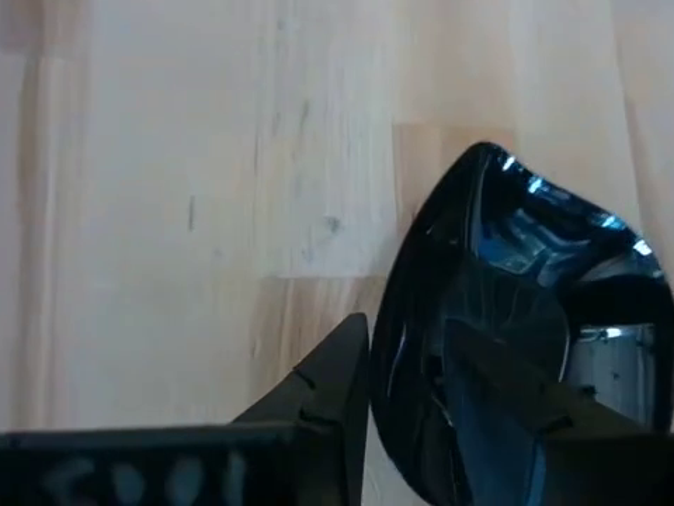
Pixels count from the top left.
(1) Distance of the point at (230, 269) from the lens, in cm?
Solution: 12.8 cm.
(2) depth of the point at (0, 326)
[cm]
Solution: 11.9 cm.
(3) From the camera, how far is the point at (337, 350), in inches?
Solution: 3.3 in.
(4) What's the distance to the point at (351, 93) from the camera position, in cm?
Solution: 14.1 cm.
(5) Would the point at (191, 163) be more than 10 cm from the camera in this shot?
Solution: Yes.
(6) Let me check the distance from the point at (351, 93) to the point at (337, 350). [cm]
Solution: 8.8 cm.
